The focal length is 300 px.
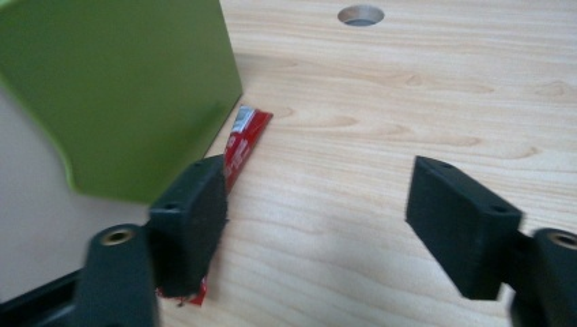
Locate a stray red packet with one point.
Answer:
(240, 139)

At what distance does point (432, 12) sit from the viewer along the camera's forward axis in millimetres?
309

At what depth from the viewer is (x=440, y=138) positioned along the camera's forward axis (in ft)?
0.675

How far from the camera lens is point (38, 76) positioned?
102 millimetres

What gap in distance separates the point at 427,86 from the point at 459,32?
9.3cm

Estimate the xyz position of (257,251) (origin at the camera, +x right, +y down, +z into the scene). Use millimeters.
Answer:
(-17, 50, 168)

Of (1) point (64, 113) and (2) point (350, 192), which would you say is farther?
(2) point (350, 192)

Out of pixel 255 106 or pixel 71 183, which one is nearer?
pixel 71 183

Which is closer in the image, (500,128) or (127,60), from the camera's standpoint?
(127,60)

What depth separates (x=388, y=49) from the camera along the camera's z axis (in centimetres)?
27.5

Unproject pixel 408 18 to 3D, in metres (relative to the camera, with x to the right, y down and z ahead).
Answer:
(0.127, -0.153, 0.307)

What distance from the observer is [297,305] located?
0.489 ft

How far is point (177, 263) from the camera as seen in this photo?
0.073m

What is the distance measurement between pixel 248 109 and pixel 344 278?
13.4cm

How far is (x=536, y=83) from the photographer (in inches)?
9.02

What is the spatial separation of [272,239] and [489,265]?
118mm

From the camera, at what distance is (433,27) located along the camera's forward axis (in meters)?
0.292

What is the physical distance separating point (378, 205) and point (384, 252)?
1.17 inches
